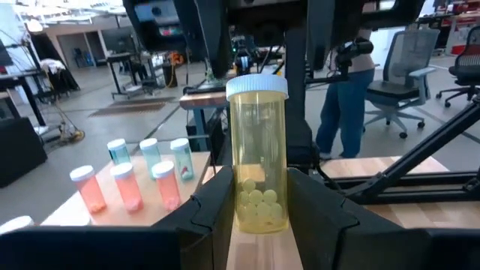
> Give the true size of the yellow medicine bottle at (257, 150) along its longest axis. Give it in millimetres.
63 mm.
